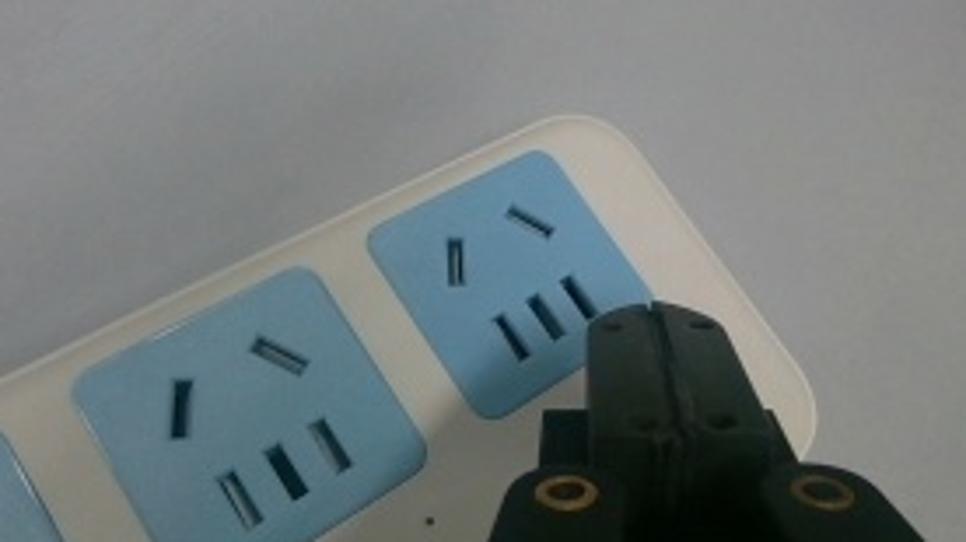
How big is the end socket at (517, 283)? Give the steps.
Physical size ≈ 3.4 cm
Opposite edges: (451, 185), (574, 369)
Apparent size = √((574 - 451)² + (369 - 185)²) = 221 px
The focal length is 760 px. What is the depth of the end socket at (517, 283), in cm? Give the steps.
Distance = focal length · physical size / apparent size = 760 · 3.4 / 221 = 11.7 cm
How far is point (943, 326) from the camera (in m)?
0.17
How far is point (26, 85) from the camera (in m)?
0.14
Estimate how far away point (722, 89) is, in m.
0.18
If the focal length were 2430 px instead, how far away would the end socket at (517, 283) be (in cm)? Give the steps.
Distance = focal length · physical size / apparent size = 2430 · 3.4 / 221 = 37.4 cm
